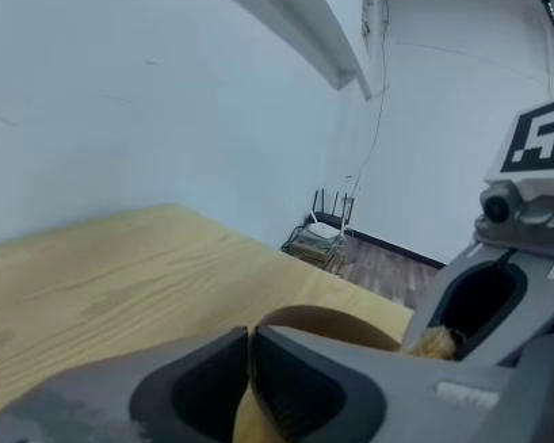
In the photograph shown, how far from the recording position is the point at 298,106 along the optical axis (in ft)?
2.80

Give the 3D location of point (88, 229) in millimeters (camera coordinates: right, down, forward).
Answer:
(-311, 14, 256)

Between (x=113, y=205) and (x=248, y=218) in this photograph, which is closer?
(x=113, y=205)

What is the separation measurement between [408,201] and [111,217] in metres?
2.08

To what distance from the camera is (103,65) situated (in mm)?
227

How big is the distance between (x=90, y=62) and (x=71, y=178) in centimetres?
20.8

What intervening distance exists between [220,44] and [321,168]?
3.515ft

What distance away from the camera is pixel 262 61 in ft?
1.85

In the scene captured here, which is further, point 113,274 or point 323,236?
point 323,236

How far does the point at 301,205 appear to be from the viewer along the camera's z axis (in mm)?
1268

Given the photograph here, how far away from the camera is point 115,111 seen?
28.0 cm

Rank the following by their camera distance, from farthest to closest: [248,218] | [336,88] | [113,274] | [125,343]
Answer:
[336,88], [248,218], [113,274], [125,343]

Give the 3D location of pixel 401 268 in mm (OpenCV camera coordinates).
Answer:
(1124, 419, 1723)

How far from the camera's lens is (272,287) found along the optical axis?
23.0cm

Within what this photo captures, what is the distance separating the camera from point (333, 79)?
1115mm

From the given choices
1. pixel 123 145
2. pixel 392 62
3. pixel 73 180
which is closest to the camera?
pixel 73 180

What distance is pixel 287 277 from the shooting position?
254mm

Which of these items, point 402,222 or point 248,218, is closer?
point 248,218

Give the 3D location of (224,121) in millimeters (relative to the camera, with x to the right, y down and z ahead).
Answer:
(-141, -282, 524)

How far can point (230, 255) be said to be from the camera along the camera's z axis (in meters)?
0.28

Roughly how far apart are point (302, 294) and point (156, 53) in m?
0.51

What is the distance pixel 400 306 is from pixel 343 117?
1398mm

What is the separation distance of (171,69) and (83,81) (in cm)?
18.7
